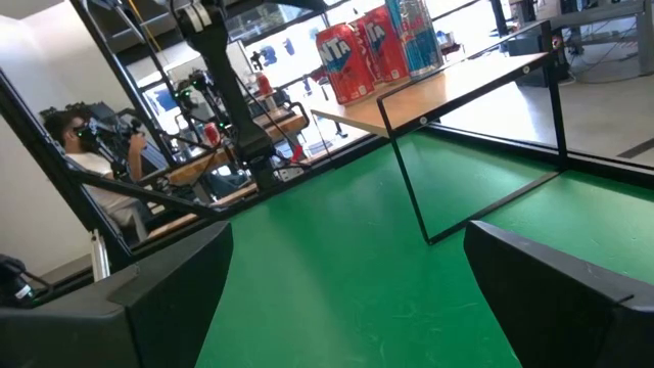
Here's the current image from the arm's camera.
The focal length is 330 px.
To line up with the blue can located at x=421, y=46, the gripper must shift right.
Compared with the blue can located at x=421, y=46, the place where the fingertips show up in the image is lower.
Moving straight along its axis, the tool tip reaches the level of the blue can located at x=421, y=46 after 41.2 centimeters.
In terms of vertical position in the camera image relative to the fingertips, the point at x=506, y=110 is further up.
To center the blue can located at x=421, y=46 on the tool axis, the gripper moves 12.3 centimeters right and 7.5 centimeters up.
